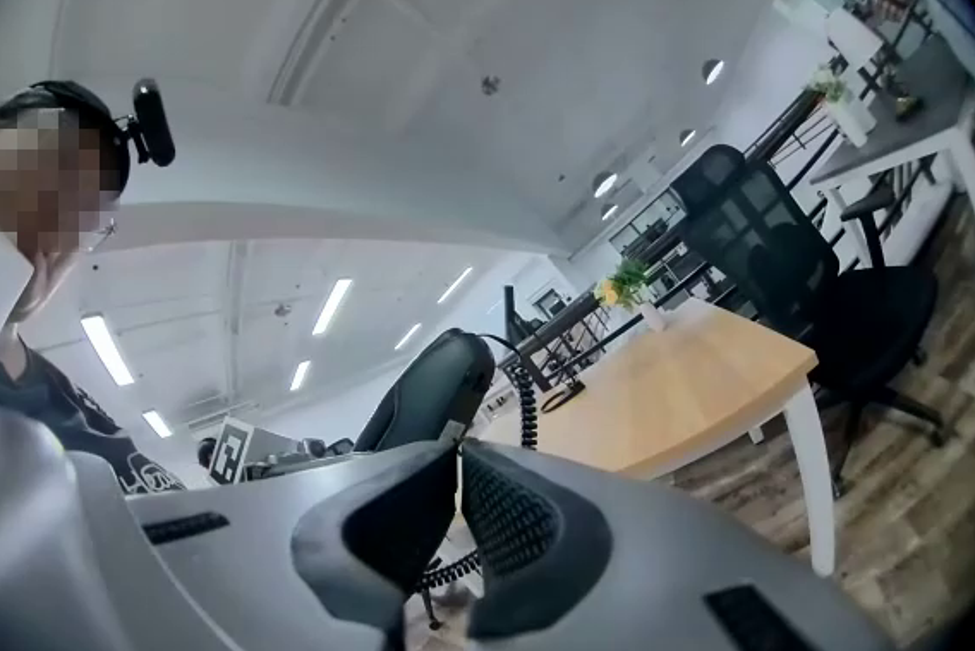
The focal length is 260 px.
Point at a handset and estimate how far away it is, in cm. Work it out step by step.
Position in the image: (421, 390)
Opposite edges: (398, 378), (450, 420)
Apparent span = √((450 − 398)² + (420 − 378)²) = 67 px
Real span ≈ 4.7 cm
Depth = focal length × real span / apparent span = 260 × 4.7 / 67 = 18.2 cm
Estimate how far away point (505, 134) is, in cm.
296.8
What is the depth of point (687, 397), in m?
0.397
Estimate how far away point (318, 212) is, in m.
1.185
